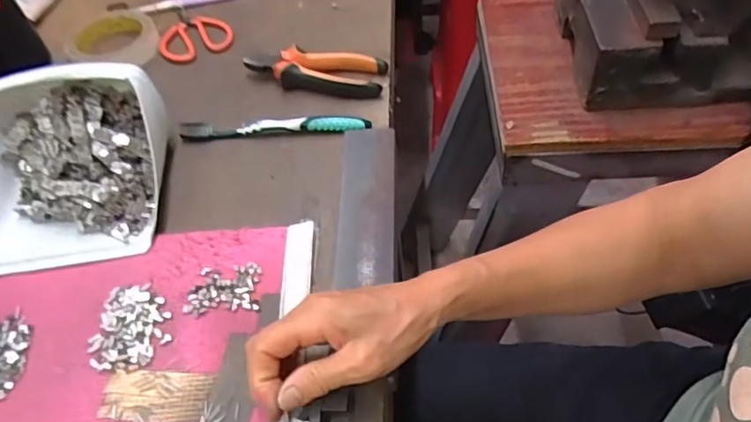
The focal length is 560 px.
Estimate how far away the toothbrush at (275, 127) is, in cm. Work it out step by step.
Edges: (179, 132), (371, 122)
Real span across the view ≈ 19.1 cm
Apparent span = √((371 - 179)² + (132 - 122)²) = 192 px
Depth = focal length × real span / apparent span = 560 × 19.1 / 192 = 55.7 cm
